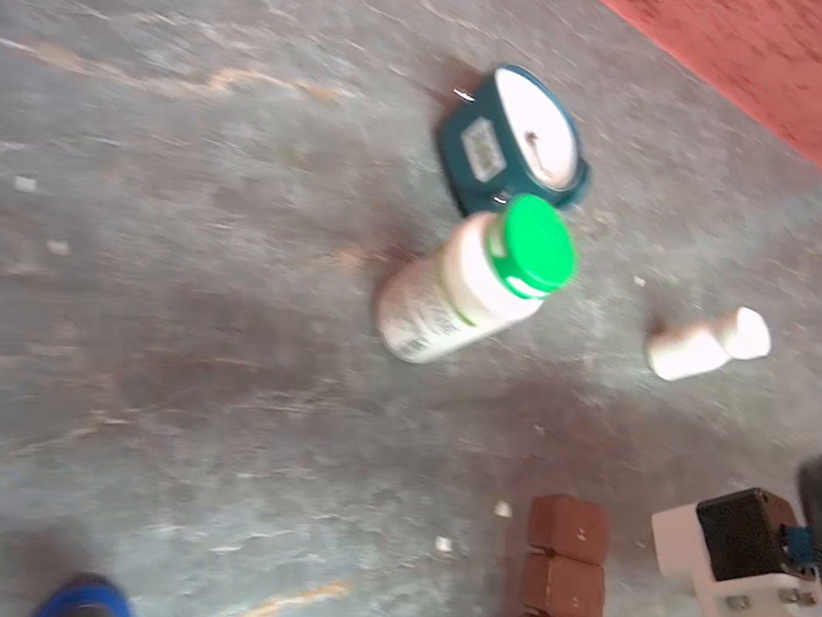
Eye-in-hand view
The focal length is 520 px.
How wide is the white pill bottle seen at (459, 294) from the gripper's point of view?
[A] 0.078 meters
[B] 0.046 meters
B

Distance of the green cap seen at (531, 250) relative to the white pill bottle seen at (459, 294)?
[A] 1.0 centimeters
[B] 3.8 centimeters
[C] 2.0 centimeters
B

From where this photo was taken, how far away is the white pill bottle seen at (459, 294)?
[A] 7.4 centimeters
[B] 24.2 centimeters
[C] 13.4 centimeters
B

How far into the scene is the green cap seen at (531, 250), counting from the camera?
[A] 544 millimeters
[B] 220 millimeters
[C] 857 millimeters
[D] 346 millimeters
B

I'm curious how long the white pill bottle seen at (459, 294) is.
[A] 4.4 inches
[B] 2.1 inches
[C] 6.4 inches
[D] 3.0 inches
A

